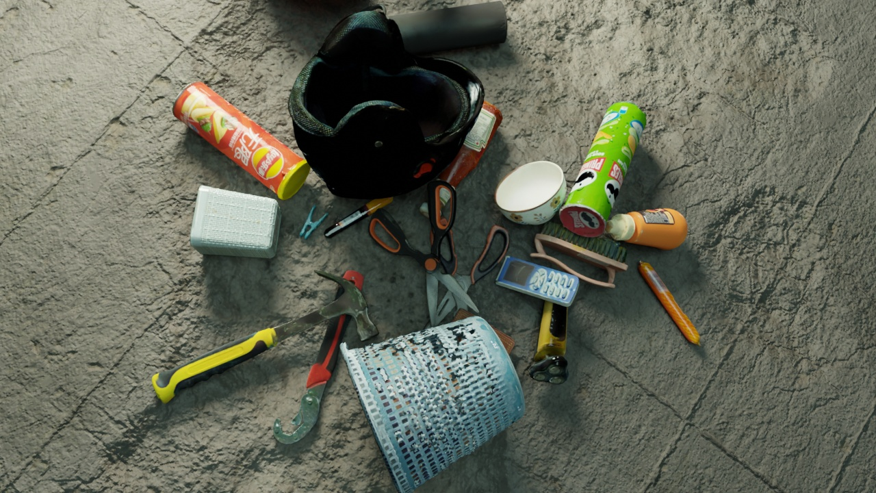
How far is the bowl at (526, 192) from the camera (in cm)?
98.8
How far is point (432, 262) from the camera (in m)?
0.94
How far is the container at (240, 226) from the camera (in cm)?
93.1
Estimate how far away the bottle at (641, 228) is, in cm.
98.4
